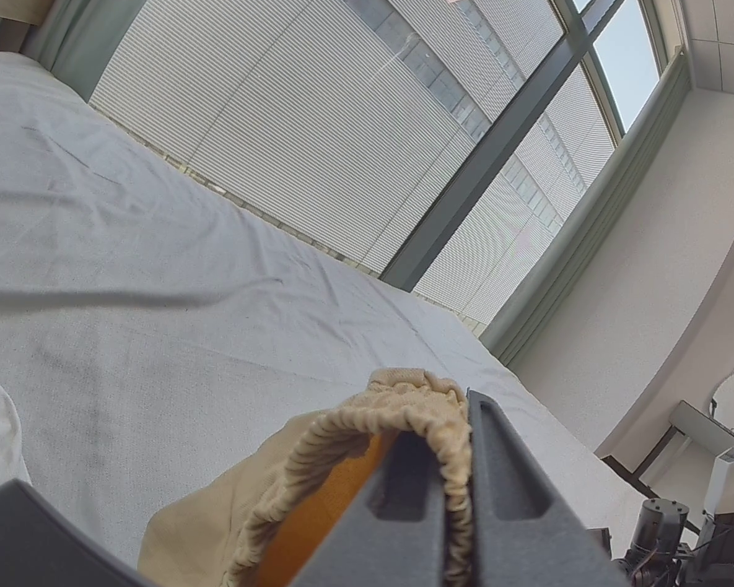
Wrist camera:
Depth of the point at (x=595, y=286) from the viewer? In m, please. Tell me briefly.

Close to 1.73 m.

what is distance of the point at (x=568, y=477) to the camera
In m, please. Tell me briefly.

Depth: 0.66 m.

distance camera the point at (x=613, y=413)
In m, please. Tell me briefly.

Close to 1.47 m.

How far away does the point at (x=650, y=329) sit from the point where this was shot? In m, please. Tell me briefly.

1.41 m from the camera.

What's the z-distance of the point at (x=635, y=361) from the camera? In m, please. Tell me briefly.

1.44 m.

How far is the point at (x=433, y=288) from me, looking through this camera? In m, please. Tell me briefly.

I'd say 1.61 m.

